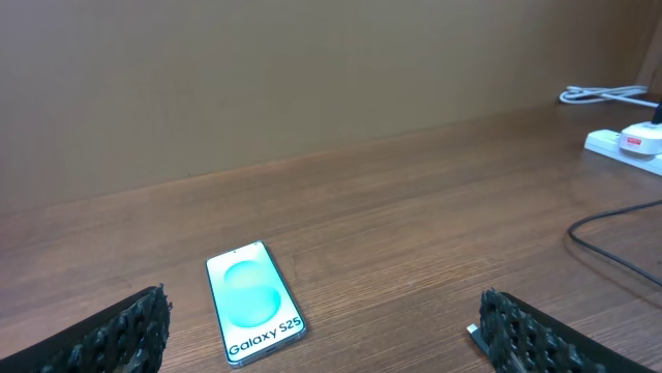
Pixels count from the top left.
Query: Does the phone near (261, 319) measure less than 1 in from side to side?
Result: nope
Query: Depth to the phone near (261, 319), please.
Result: 11.8 in
